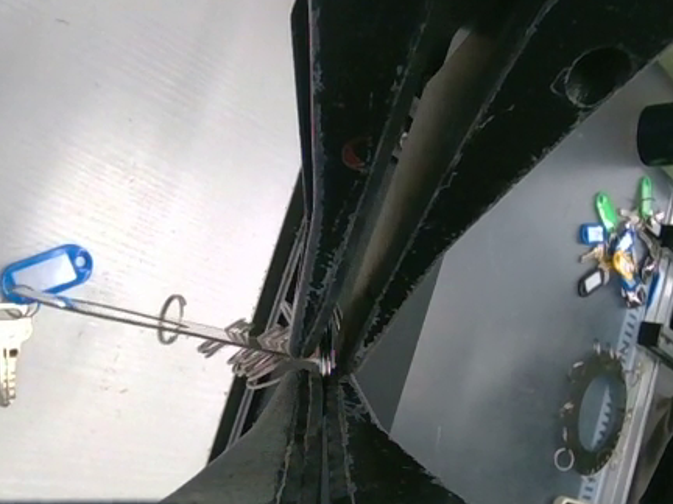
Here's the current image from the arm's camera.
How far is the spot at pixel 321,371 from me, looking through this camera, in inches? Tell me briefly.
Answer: That's 5.4 in.
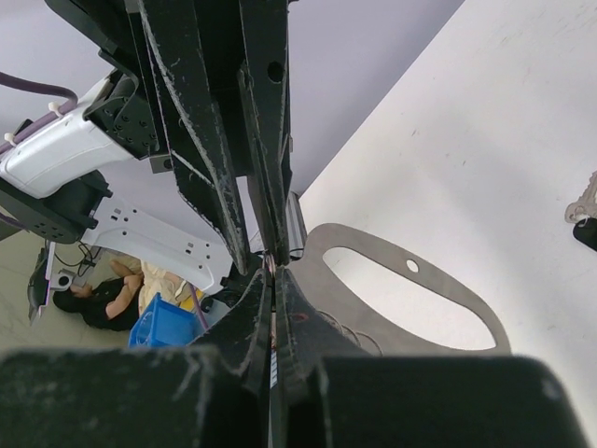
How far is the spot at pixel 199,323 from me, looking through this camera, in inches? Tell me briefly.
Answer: That's 39.6 in.
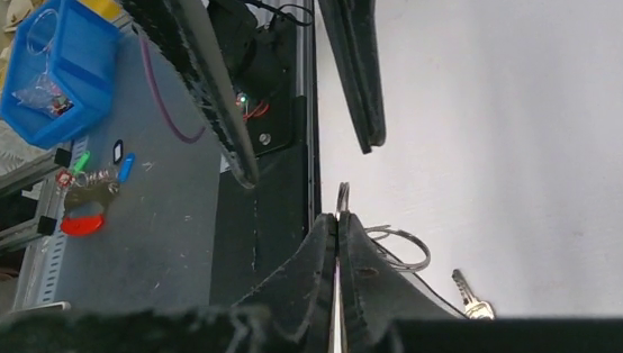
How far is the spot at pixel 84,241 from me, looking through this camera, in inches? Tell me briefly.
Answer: That's 29.8 in.
